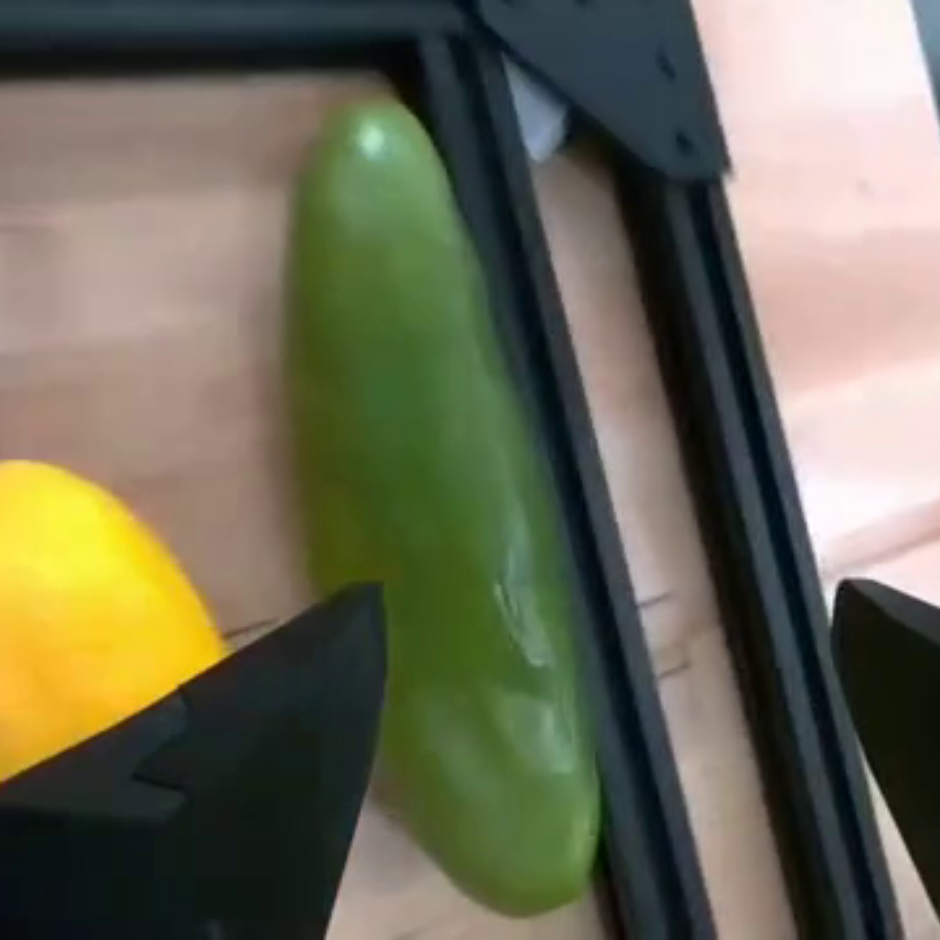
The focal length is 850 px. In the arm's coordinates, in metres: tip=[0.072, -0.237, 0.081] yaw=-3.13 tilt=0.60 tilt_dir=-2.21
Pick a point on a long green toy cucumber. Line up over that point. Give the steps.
Long green toy cucumber: at (426, 471)
Where the gripper would land: (482, 601)
Gap right in the image ≈ -0.011 m
Gap up in the image ≈ 0.025 m
Image right, in the arm's axes = (cos(yaw), sin(yaw)) = (cos(-3.13), sin(-3.13)) = (-1.000, -0.012)
Image up, in the arm's axes = (-sin(yaw), cos(yaw)) = (0.012, -1.000)
Move = gap right × image right + gap up × image up = -0.011 × (-1.000, -0.012) + 0.025 × (0.012, -1.000) = (0.011, -0.025) m
New position = tip + move = (0.072, -0.237) + (0.011, -0.025) = (0.083, -0.262) m
Distance to move = √(0.011² + (-0.025)²) = 0.027 m
Lined up before moving (within 0.02 m)? 0.027 ≥ 0.02, so no
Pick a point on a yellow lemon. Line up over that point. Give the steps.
Yellow lemon: at (24, 614)
Where the gripper would land: (482, 601)
Gap right in the image ≈ -0.075 m
Gap up in the image ≈ -0.001 m
Image right, in the arm's axes = (cos(yaw), sin(yaw)) = (cos(-3.13), sin(-3.13)) = (-1.000, -0.012)
Image up, in the arm's axes = (-sin(yaw), cos(yaw)) = (0.012, -1.000)
Move = gap right × image right + gap up × image up = -0.075 × (-1.000, -0.012) + (-0.001) × (0.012, -1.000) = (0.075, 0.002) m
New position = tip + move = (0.072, -0.237) + (0.075, 0.002) = (0.147, -0.235) m
Distance to move = √(0.075² + 0.002²) = 0.075 m
Lined up before moving (within 0.02 m)? 0.075 ≥ 0.02, so no
